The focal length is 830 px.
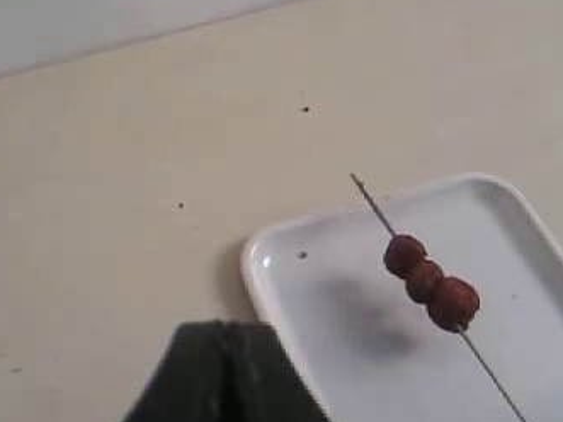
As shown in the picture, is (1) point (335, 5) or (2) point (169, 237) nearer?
(2) point (169, 237)

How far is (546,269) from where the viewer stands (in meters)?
0.54

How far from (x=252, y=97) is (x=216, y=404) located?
0.53 metres

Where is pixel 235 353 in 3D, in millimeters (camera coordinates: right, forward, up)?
(-6, 105, -18)

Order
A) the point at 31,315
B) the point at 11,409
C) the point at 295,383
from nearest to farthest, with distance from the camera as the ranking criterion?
the point at 295,383
the point at 11,409
the point at 31,315

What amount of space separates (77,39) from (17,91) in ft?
0.19

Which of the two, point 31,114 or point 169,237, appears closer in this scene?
point 169,237

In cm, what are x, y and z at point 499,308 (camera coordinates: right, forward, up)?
(13.0, 52.1, -5.8)

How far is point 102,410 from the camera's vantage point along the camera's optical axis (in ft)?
1.51

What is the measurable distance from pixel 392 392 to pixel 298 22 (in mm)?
316

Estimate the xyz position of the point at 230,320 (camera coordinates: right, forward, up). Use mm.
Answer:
(-31, 514, -67)

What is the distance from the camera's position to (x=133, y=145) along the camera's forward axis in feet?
1.89

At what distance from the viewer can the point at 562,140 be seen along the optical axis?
612 mm

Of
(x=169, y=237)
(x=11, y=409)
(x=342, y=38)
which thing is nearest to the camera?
(x=11, y=409)

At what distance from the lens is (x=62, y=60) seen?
2.028ft

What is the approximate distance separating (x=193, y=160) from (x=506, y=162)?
21.8cm

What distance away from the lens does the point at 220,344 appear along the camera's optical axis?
0.352 ft

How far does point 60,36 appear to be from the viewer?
23.59 inches

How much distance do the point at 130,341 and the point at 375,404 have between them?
0.14m

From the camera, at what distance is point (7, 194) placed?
541mm

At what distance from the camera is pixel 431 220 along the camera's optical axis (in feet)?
1.83

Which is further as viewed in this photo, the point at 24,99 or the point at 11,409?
the point at 24,99

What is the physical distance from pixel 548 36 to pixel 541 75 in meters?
0.05
